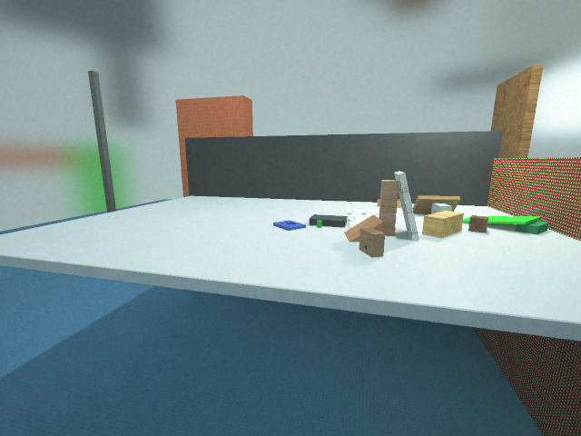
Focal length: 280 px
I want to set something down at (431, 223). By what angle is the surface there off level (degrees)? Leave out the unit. 90
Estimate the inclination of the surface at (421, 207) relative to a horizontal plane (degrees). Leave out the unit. 52
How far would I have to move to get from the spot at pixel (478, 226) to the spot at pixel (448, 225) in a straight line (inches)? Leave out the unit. 5.2
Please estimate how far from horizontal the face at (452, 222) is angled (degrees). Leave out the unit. 89
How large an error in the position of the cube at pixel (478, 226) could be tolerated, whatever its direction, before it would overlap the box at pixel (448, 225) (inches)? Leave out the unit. 0.8
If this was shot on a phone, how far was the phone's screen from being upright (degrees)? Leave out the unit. 12
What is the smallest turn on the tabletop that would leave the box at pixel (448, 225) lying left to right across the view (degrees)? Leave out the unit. 38
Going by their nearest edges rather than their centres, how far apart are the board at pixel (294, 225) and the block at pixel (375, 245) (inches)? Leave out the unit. 10.6
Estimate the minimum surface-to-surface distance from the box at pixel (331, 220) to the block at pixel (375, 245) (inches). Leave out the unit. 9.2
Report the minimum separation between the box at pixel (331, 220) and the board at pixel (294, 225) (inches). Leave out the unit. 1.3
